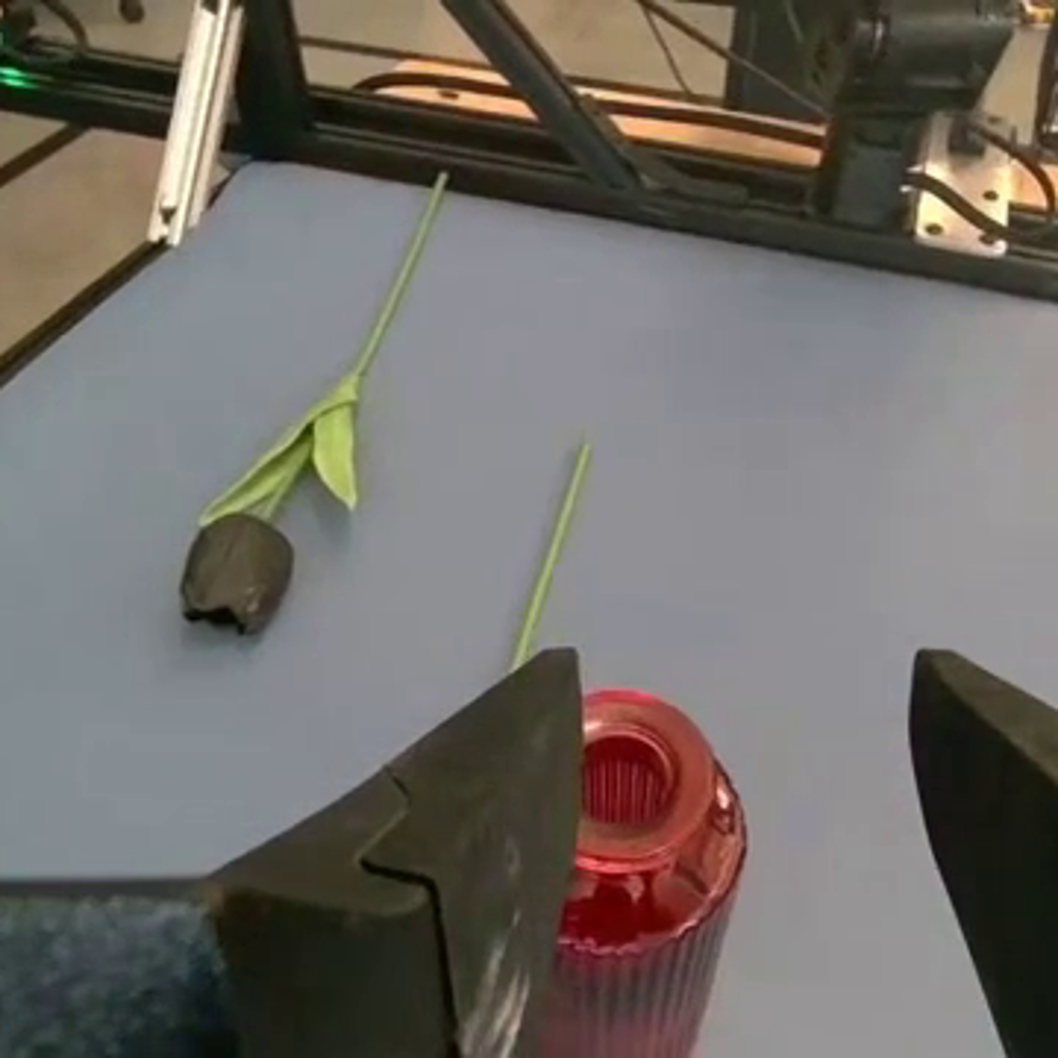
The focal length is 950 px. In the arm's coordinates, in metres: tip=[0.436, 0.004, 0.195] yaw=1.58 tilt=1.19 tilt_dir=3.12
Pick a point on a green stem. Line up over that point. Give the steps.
Green stem: pixel (571, 498)
Spot straight below the gripper: below the picture
Error right in the picture ≈ -0.035 m
Error up in the picture ≈ 0.235 m
Picture right, in the arm's axes = (cos(yaw), sin(yaw)) = (cos(1.58), sin(1.58)) = (-0.009, 1.000)
Picture up, in the arm's axes = (-sin(yaw), cos(yaw)) = (-1.000, -0.009)
Move = error right × picture right + error up × picture up = -0.035 × (-0.009, 1.000) + 0.235 × (-1.000, -0.009) = (-0.235, -0.037) m
Target = tip + move = (0.436, 0.004) + (-0.235, -0.037) = (0.201, -0.033) m
Distance to move = √((-0.235)² + (-0.037)²) = 0.238 m
Lined up already (within 0.02 m)? 0.238 ≥ 0.02, so no
